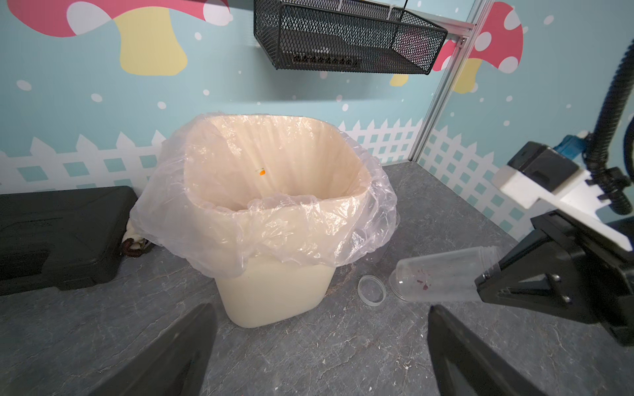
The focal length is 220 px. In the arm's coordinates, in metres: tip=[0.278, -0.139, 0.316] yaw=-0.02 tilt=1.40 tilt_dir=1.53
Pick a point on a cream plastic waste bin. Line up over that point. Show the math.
Cream plastic waste bin: at (274, 294)
Where the gripper would land: below the picture
Error right in the picture ≈ -0.035 m
Error up in the picture ≈ 0.109 m
Picture right, in the arm's axes = (cos(yaw), sin(yaw)) = (cos(-0.02), sin(-0.02)) = (1.000, -0.020)
Picture up, in the arm's axes = (-sin(yaw), cos(yaw)) = (0.020, 1.000)
Move = error right * picture right + error up * picture up = -0.035 * (1.000, -0.020) + 0.109 * (0.020, 1.000) = (-0.033, 0.110) m
Goal = tip + move = (0.278, -0.139) + (-0.033, 0.110) = (0.245, -0.029) m
Distance to move = sqrt((-0.033)^2 + 0.110^2) = 0.115 m
Lined up before moving (within 0.02 m)? 0.115 >= 0.02, so no
